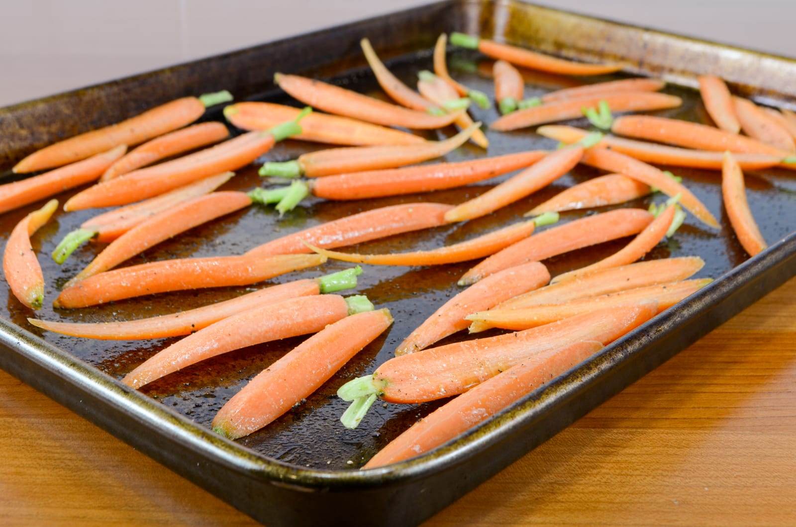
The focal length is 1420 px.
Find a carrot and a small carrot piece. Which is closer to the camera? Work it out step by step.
Carrot: pixel (205, 312), depth: about 58.1 cm
Small carrot piece: pixel (585, 103), depth: about 81.0 cm
Depths: 58.1 < 81.0
Closer: carrot
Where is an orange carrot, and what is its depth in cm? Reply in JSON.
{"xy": [180, 276], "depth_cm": 60.5}
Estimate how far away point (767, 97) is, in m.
0.845
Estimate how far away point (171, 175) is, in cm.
69.3
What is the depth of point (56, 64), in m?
1.043
